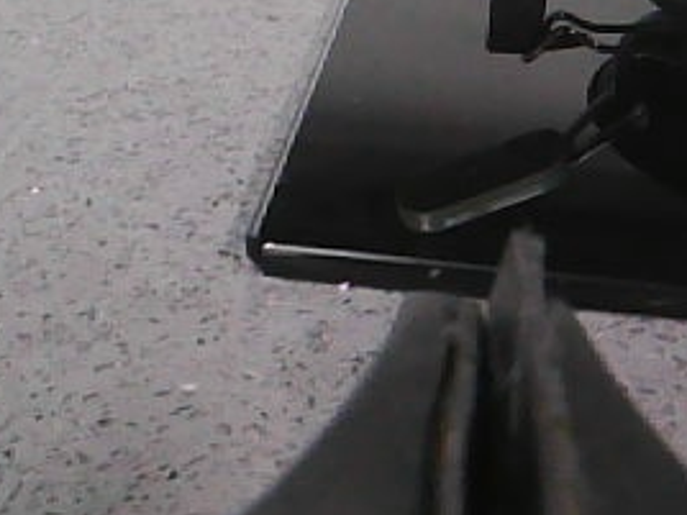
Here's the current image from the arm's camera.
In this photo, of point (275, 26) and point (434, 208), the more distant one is point (275, 26).
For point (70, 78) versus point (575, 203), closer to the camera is point (575, 203).
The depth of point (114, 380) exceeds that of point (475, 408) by 117 mm.
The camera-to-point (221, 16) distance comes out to 353 mm.
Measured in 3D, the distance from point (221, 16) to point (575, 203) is 131 mm.
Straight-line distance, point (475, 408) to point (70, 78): 231 mm.
